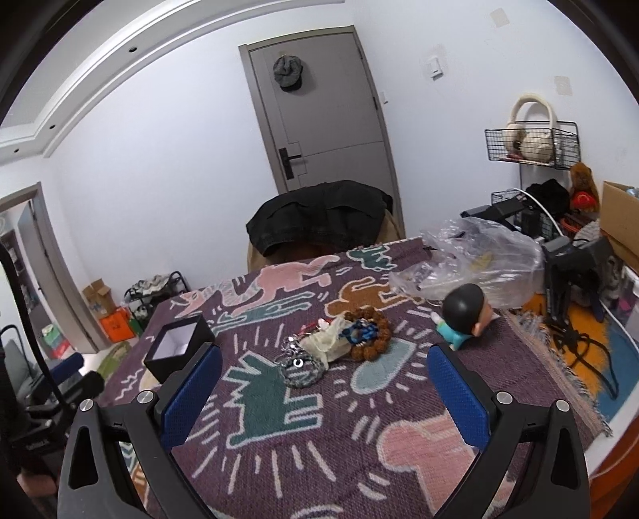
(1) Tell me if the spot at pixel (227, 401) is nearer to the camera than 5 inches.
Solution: No.
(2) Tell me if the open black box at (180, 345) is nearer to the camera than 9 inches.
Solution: No.
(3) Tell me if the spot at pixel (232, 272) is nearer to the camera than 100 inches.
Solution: Yes.
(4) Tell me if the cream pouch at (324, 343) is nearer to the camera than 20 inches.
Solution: Yes.
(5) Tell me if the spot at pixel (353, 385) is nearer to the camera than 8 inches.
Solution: No.
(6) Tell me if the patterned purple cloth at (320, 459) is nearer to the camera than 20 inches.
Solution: Yes.
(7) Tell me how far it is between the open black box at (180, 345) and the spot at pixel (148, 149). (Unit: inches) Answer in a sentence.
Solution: distance from the open black box at (180, 345) to the spot at pixel (148, 149) is roughly 72.1 inches
